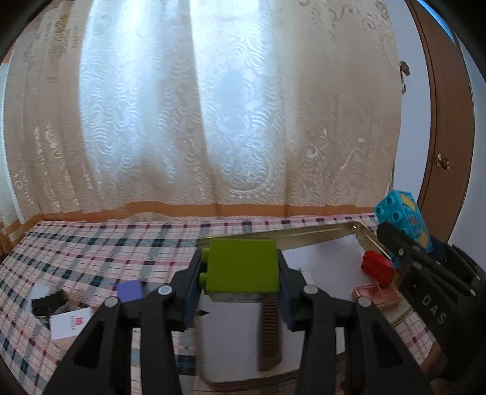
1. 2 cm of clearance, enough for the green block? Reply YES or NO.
NO
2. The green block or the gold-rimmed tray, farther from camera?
gold-rimmed tray
